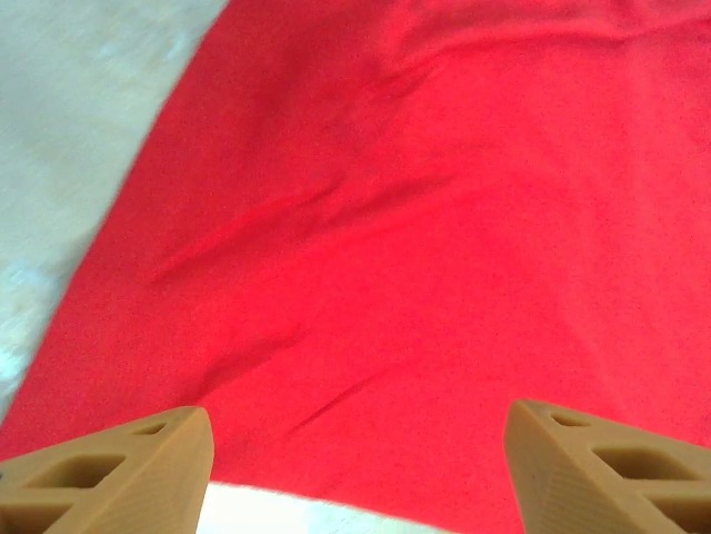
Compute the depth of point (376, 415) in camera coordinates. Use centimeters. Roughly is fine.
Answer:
21 cm.
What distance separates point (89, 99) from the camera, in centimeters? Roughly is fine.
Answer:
14 cm.
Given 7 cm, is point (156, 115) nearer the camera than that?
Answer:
No.
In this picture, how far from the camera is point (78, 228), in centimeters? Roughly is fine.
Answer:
15 cm.
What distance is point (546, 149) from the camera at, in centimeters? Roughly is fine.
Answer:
25 cm.
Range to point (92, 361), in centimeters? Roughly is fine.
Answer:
15 cm.
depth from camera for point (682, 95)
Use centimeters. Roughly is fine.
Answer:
32 cm.
